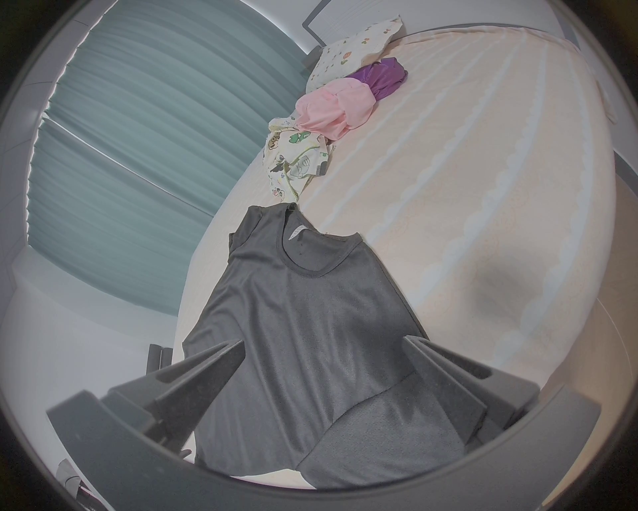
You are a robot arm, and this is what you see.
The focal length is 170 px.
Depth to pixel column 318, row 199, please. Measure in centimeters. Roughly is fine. 28
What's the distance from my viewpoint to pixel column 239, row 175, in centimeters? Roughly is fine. 143
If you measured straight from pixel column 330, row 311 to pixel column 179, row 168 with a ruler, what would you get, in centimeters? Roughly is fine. 176
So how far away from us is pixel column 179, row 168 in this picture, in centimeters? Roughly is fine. 115
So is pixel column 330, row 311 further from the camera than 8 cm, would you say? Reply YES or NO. YES
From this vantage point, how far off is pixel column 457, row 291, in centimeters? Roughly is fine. 11
